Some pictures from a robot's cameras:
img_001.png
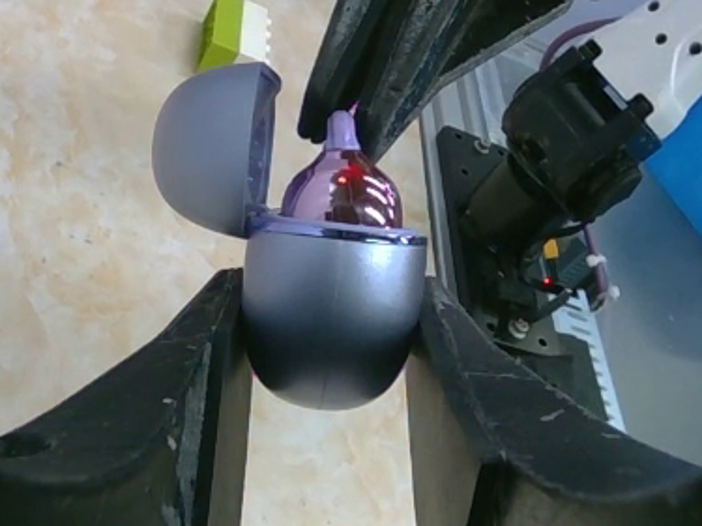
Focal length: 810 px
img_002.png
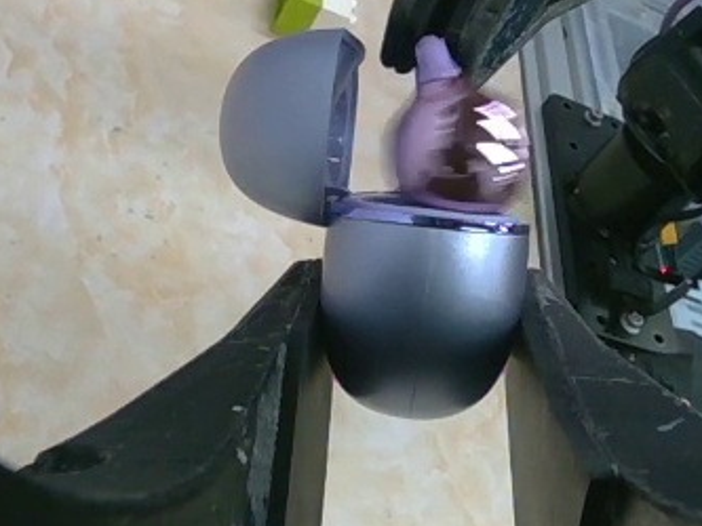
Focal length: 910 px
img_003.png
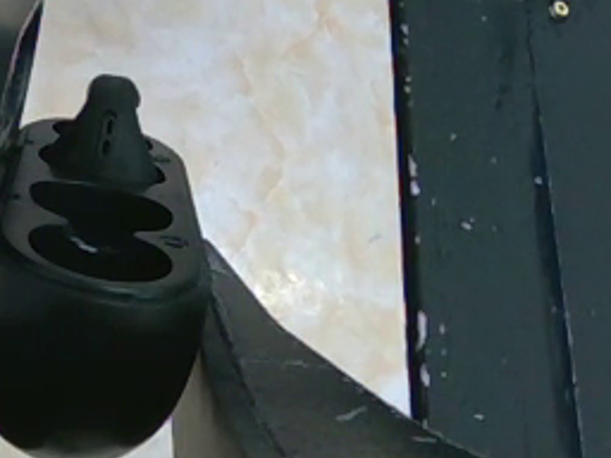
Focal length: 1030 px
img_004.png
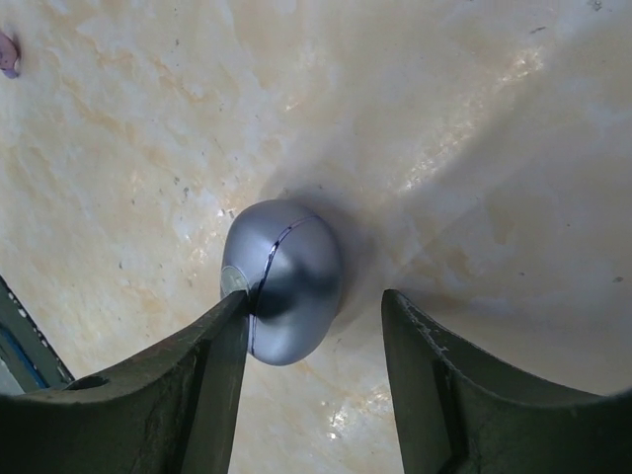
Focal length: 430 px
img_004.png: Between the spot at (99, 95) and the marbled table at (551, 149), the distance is 19.9 cm.
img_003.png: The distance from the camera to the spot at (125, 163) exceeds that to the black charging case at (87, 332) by 2.5 cm.
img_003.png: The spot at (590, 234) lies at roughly 46.4 cm from the camera.
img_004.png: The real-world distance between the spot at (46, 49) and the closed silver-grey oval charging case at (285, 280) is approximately 18.7 cm.
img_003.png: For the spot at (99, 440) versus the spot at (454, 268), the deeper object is the spot at (454, 268).
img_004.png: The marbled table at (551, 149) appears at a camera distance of 10.7 cm.
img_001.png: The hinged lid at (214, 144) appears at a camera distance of 11.3 cm.
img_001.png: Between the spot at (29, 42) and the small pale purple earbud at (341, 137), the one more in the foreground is the small pale purple earbud at (341, 137).
